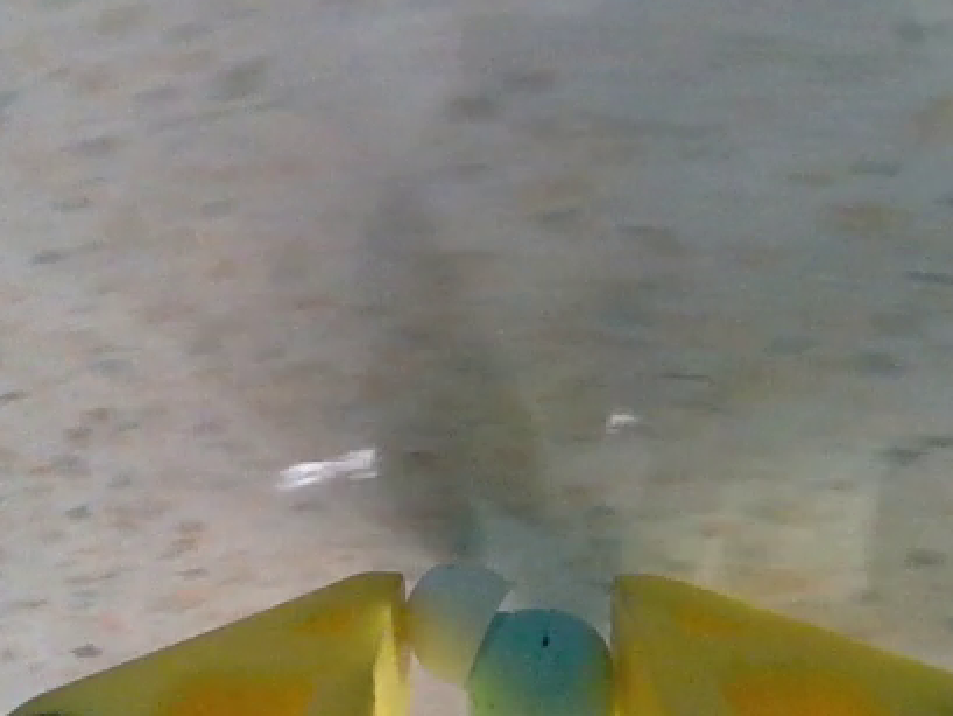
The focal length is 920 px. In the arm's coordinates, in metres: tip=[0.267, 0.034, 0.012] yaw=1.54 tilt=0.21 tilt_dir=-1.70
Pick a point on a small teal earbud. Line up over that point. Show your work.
Small teal earbud: pixel (539, 707)
Spot straight below the gripper: (511, 621)
Error right in the image ~ 0.004 m
Error up in the image ~ -0.002 m
Image right, in the arm's axes = (cos(yaw), sin(yaw)) = (cos(1.54), sin(1.54)) = (0.031, 1.000)
Image up, in the arm's axes = (-sin(yaw), cos(yaw)) = (-1.000, 0.031)
Move = error right * image right + error up * image up = 0.004 * (0.031, 1.000) + (-0.002) * (-1.000, 0.031) = (0.002, 0.004) m
Target = tip + move = (0.267, 0.034) + (0.002, 0.004) = (0.269, 0.038) m
Distance to move = sqrt(0.002**2 + 0.004**2) = 0.004 m
Lined up before moving (within 0.02 m)? 0.004 < 0.02, so yes
